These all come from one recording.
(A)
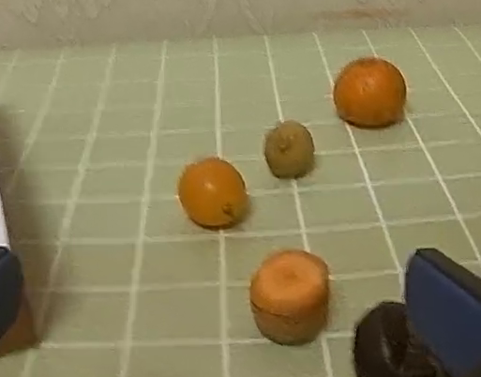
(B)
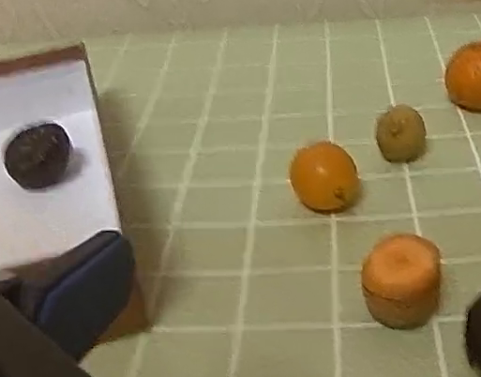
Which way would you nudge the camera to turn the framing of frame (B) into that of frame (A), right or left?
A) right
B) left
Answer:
A) right
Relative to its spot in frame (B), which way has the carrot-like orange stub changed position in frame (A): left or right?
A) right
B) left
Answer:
B) left
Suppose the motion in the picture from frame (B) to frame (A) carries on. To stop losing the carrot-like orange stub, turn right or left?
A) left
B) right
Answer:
A) left
